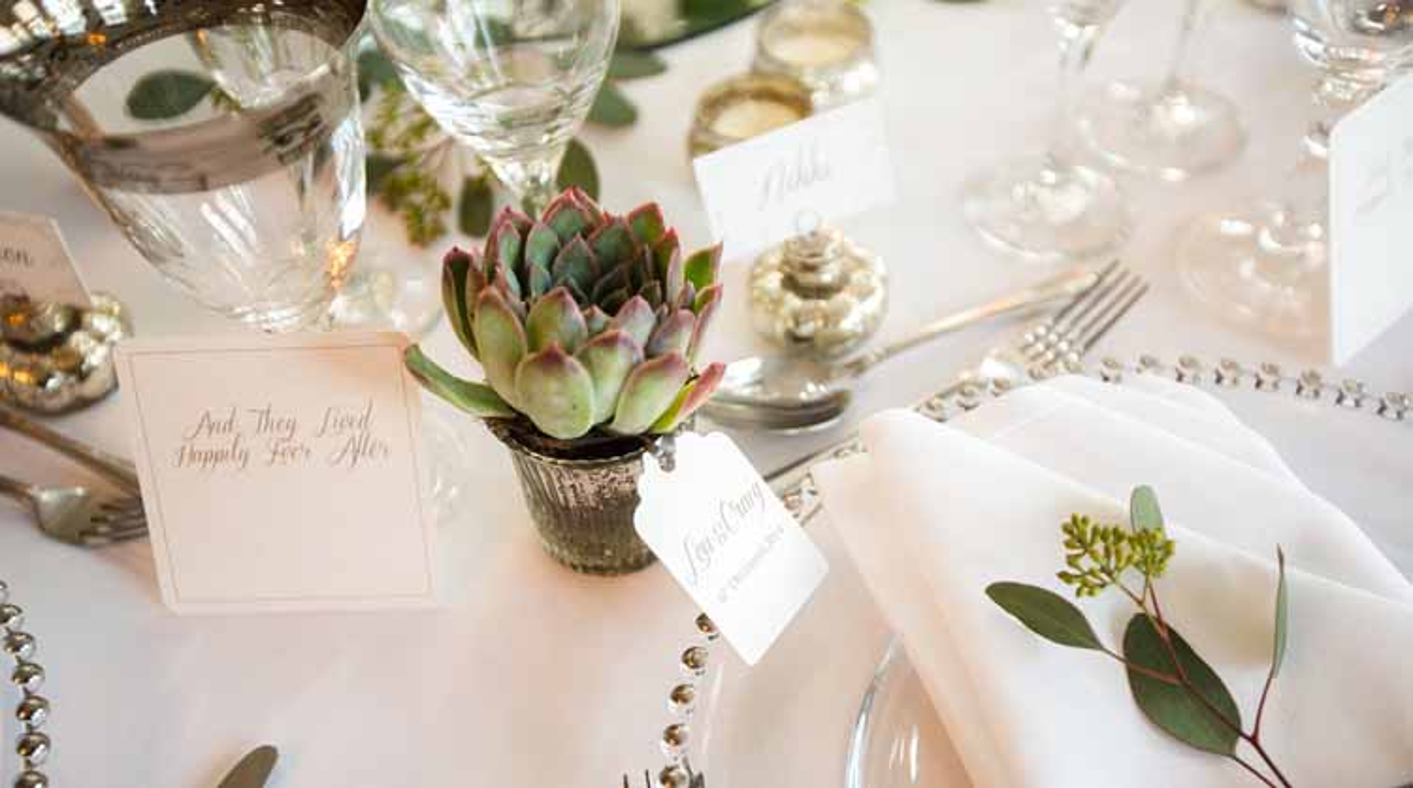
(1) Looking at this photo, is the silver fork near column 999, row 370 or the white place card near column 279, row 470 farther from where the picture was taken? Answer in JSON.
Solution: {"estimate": "silver fork"}
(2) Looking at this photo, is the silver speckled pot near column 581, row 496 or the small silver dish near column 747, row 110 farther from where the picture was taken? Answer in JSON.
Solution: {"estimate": "small silver dish"}
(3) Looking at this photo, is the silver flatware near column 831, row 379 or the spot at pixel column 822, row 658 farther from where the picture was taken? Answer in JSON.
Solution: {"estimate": "silver flatware near column 831, row 379"}
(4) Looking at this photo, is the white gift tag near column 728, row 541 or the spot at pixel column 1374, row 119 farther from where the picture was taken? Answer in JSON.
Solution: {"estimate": "spot at pixel column 1374, row 119"}
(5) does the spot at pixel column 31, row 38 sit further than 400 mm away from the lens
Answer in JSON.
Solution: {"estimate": true}
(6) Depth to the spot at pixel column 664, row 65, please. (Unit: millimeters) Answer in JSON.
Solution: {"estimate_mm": 847}
